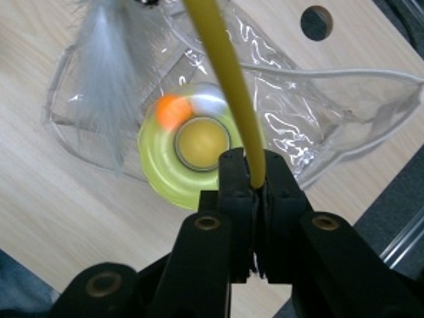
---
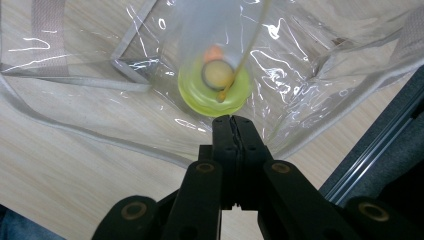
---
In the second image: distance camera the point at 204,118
About 304 millimeters from the camera.

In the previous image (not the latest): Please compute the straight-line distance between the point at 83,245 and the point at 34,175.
I get 112 millimeters.

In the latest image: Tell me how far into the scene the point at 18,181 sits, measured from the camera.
Roughly 287 millimeters.

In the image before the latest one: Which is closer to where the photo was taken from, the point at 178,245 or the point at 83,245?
The nearer one is the point at 178,245.

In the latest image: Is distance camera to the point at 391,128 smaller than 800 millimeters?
no

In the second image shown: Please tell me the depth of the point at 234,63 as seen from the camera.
About 293 millimeters from the camera.

